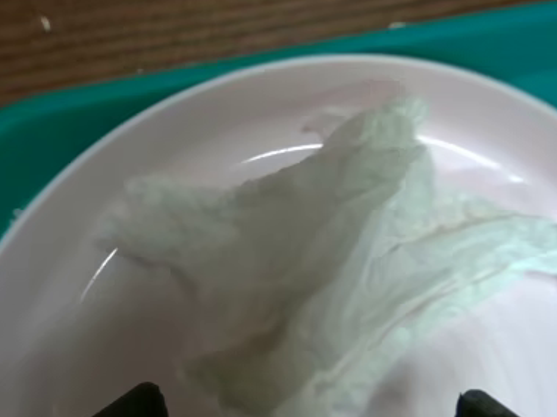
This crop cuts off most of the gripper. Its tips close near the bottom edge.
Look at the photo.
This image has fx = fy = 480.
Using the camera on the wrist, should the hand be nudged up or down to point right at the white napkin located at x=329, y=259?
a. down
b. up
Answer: b
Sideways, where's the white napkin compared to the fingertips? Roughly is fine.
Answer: Right by 5 mm.
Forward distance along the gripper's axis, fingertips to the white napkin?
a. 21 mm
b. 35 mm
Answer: b
